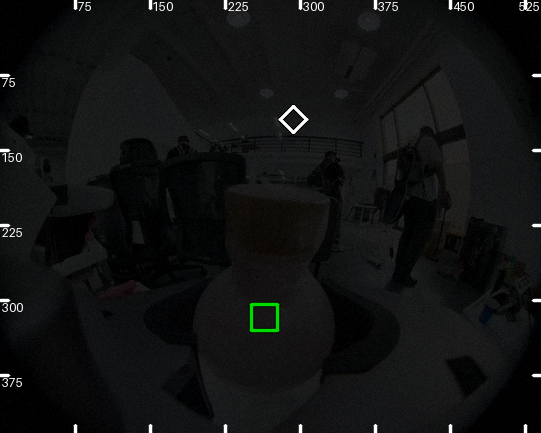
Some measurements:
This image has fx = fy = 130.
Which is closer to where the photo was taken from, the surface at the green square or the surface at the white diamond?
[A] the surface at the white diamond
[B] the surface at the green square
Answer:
B
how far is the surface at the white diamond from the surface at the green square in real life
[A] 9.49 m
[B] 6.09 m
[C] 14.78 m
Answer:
B
